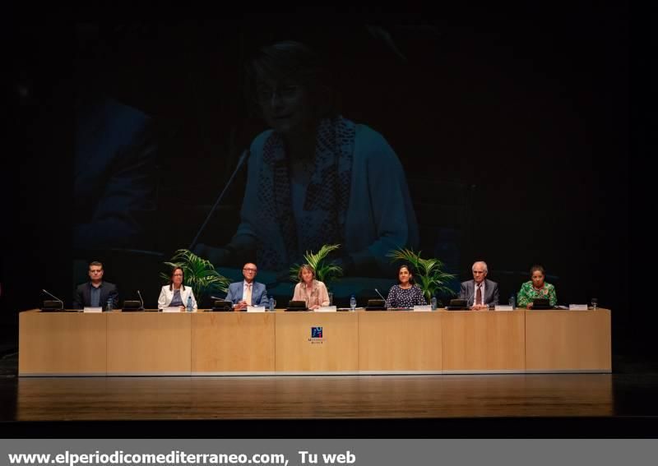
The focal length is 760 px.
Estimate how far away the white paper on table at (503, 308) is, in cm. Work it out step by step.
Edge pixels: (494, 308), (514, 308)
True size ~ 18.3 cm
Apparent size = 514 - 494 = 20 px
Distance = focal length * true size / apparent size = 760 * 18.3 / 20 = 695.4 cm
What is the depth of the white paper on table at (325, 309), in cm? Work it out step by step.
Edge pixels: (313, 310), (337, 310)
True size ~ 21.0 cm
Apparent size = 337 - 313 = 24 px
Distance = focal length * true size / apparent size = 760 * 21.0 / 24 = 665.0 cm
